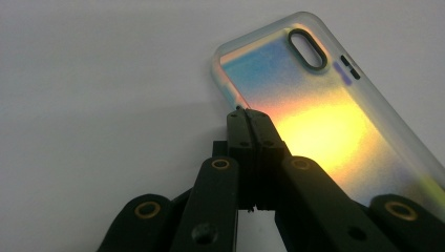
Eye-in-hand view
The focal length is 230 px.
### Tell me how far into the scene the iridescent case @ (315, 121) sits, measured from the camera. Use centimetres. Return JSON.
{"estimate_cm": 16.5}

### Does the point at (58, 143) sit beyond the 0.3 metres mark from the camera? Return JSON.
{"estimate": false}

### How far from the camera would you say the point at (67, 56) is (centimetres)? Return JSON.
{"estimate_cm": 14.2}

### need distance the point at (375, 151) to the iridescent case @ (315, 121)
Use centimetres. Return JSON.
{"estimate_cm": 5.0}

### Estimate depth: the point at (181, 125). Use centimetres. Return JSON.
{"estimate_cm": 14.5}

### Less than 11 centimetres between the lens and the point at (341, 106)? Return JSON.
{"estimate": false}

